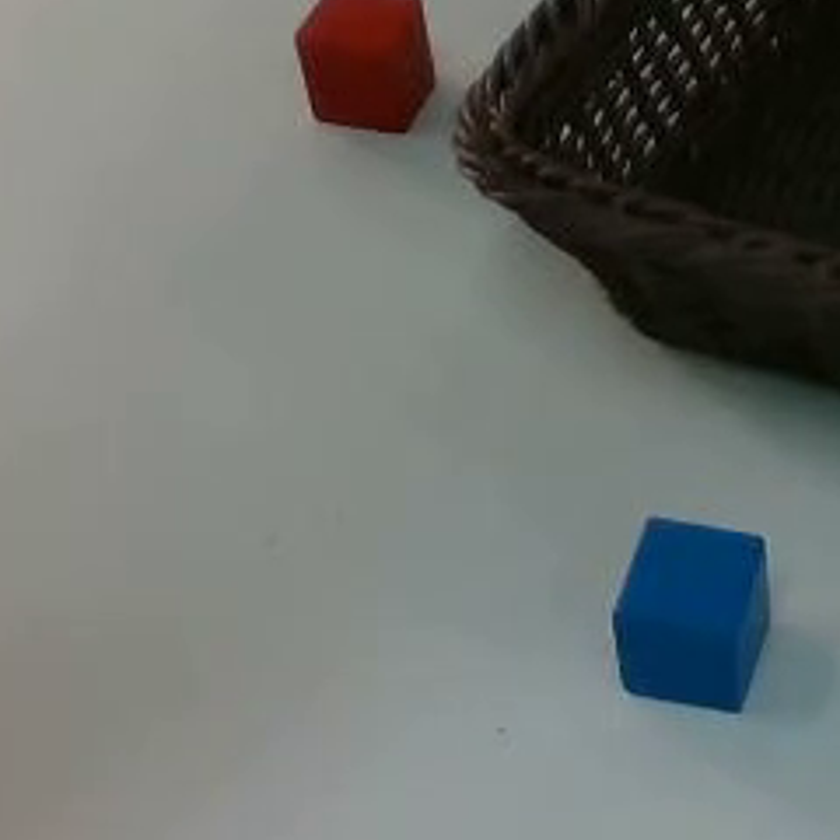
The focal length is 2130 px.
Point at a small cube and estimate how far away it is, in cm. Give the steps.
Pixel: (365, 40)
Edge pixels: (302, 57), (428, 57)
Apparent size = 428 - 302 = 126 px
Real size ~ 3.5 cm
Distance = focal length * real size / apparent size = 2130 * 3.5 / 126 = 59.2 cm
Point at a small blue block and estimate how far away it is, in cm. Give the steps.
Pixel: (691, 617)
Edge pixels: (676, 702), (708, 526)
Apparent size = sqrt((708 - 676)**2 + (702 - 526)**2) = 179 px
Real size ~ 4.0 cm
Distance = focal length * real size / apparent size = 2130 * 4.0 / 179 = 47.6 cm
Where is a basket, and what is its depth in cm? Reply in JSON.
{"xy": [778, 110], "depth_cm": 60.0}
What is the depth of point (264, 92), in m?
0.64
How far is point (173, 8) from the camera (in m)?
0.66
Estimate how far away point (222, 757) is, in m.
0.48
